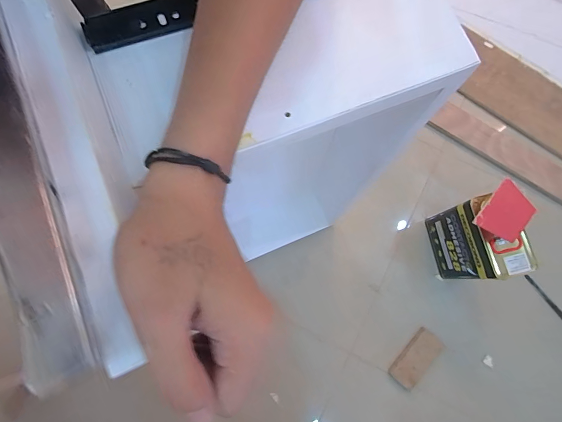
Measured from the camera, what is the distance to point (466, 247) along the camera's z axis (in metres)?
0.677

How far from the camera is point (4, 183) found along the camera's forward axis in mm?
144

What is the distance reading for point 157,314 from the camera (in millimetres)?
138

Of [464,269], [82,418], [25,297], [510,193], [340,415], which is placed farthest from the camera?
[82,418]

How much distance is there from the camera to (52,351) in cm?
13.0

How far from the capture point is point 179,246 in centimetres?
15.0

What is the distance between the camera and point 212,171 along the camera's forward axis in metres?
0.176

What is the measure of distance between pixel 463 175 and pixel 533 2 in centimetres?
62.9

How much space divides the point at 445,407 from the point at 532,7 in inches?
47.30

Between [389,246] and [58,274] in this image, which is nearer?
[58,274]

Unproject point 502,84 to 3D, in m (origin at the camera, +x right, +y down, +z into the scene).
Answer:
(0.660, -0.376, 0.936)

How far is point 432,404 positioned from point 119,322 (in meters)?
0.833

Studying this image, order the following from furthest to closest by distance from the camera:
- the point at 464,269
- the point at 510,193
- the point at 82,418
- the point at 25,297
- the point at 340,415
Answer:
the point at 82,418, the point at 340,415, the point at 464,269, the point at 510,193, the point at 25,297

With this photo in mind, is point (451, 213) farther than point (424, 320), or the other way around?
point (424, 320)

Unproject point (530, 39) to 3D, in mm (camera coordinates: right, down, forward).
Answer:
(814, -559, 1017)

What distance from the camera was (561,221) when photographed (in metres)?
0.838

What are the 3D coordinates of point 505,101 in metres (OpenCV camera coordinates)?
(0.669, -0.325, 0.936)

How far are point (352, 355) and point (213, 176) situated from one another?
765 mm

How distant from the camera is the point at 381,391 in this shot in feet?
2.579

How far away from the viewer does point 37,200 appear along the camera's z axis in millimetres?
146

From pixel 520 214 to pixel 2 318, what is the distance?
134.5cm

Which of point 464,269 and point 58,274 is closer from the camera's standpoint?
point 58,274

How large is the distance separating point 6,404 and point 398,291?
1054 mm
